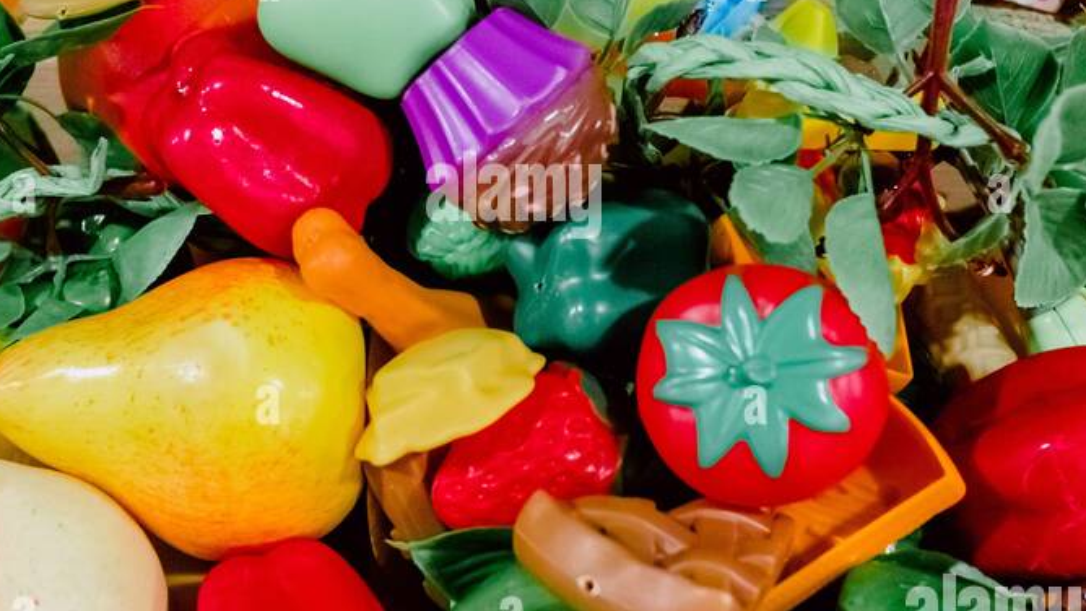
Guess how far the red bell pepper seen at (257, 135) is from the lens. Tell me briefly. Estimated at 537 millimeters.
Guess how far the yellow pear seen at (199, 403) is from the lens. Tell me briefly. Estimated at 540 millimeters.
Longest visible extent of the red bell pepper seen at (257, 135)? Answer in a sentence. It's about 67 millimeters long.
